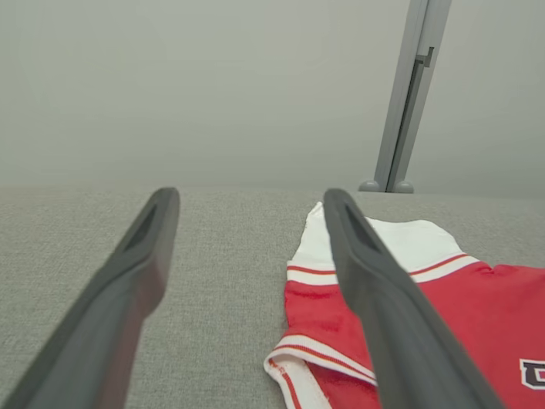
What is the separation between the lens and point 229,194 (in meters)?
0.444

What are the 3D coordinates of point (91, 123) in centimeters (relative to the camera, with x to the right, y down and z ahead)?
(-35.4, -16.0, 71.5)

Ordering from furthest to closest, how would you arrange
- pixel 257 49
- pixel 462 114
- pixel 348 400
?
pixel 462 114 → pixel 257 49 → pixel 348 400

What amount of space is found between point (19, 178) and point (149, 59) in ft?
1.306

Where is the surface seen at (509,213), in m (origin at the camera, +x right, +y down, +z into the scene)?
(0.275, 0.010, 0.440)

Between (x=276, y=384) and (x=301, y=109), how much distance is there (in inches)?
21.85

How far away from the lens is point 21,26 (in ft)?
2.038

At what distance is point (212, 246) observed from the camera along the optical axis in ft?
1.139

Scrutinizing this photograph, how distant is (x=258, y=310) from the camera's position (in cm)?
28.1

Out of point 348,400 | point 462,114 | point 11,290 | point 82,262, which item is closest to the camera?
point 348,400

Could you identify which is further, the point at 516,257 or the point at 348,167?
the point at 348,167

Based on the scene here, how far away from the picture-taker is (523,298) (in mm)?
294

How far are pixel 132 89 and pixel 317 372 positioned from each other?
24.29 inches

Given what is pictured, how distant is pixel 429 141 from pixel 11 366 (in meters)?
0.736

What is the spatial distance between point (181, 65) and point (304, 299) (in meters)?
0.529

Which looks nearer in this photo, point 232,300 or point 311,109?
point 232,300

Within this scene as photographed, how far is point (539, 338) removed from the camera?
0.268 metres

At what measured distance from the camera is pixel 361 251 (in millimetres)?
83

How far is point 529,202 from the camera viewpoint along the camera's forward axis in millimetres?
471

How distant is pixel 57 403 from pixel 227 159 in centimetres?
71.2

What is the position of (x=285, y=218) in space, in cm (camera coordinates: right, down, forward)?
(1.4, 1.3, 40.0)

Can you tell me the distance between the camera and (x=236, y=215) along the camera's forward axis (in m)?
0.399

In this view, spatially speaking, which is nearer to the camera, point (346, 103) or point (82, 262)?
point (82, 262)
